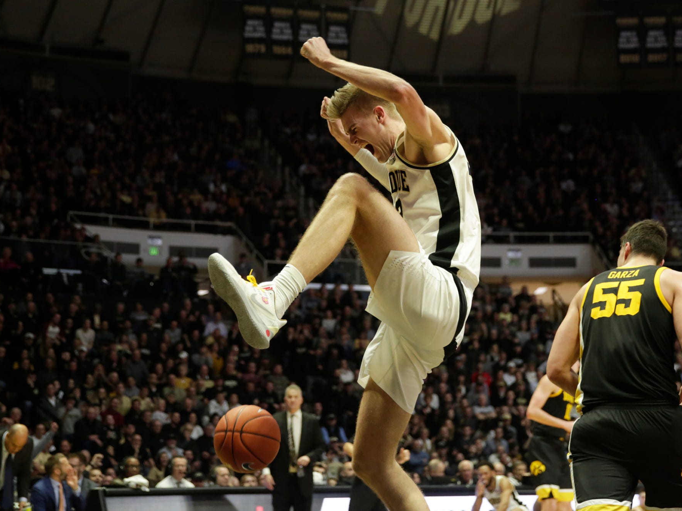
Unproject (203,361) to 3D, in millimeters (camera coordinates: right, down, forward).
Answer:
(-2625, 2036, 16672)

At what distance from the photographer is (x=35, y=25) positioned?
26.6 meters

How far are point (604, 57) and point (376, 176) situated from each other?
27.9 metres

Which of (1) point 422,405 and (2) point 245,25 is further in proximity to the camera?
(2) point 245,25

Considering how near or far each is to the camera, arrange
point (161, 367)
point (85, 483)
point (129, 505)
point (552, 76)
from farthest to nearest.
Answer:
point (552, 76), point (161, 367), point (85, 483), point (129, 505)

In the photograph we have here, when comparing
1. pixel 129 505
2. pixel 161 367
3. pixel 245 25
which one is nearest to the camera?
pixel 129 505

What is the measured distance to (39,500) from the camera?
9395 millimetres

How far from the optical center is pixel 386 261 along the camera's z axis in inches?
162

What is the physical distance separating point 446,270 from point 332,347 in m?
13.7

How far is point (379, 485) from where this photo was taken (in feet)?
14.7

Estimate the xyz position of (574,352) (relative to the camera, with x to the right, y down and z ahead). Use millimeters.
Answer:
(1296, 536, 4840)

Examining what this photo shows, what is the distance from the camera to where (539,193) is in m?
27.0

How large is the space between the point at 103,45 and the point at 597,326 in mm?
25871

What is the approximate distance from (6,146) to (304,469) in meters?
15.1

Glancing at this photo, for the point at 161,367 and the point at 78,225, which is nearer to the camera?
the point at 161,367

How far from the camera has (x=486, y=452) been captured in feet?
51.4

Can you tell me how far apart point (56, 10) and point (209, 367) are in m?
14.9

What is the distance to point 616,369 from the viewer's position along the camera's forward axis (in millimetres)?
4438

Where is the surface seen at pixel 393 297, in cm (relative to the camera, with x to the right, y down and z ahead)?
(25, 20, 414)

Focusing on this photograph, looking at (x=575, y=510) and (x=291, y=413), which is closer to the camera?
(x=575, y=510)

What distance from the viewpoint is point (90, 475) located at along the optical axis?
11379mm

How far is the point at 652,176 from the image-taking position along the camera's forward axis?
2919cm

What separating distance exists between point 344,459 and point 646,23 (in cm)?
1662
